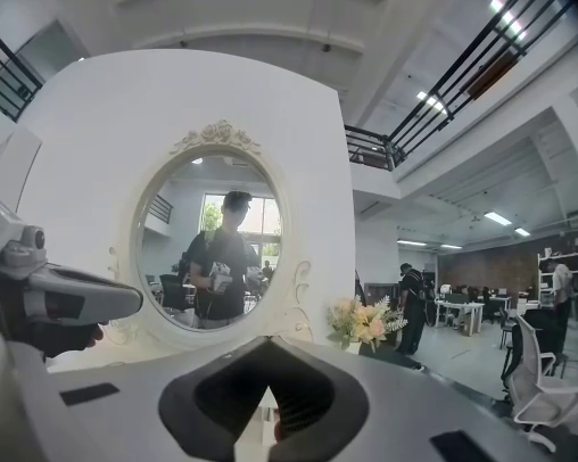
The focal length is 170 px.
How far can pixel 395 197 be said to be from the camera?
2.451 metres

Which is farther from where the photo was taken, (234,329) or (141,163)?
(141,163)

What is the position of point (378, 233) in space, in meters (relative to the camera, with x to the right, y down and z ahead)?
(2.012, 0.035, 3.686)

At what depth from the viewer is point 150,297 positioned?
0.389 meters

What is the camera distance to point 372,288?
3226 mm

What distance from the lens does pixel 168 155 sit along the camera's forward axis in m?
0.462

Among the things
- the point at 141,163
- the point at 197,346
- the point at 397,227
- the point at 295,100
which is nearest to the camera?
the point at 197,346

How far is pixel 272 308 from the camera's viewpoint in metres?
0.410

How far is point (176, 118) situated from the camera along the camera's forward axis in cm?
49.8

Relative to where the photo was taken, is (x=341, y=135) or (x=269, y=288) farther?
(x=341, y=135)

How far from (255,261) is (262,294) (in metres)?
0.093

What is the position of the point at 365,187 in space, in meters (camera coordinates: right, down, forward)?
(1.093, -0.635, 2.360)

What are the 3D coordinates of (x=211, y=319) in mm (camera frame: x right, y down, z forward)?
(-213, 240, 404)

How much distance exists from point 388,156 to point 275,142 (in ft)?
10.090

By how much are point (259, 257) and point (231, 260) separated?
0.265 ft

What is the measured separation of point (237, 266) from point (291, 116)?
582mm

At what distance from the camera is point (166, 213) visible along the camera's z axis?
1.537 feet

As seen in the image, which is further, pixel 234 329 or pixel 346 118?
pixel 346 118

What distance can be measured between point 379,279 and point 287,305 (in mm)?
3702

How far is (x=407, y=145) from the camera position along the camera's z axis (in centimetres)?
261.3

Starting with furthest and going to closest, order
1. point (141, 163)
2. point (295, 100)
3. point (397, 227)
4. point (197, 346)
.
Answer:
point (397, 227)
point (295, 100)
point (141, 163)
point (197, 346)

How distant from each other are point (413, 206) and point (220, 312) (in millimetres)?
3487

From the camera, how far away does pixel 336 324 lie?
398 mm
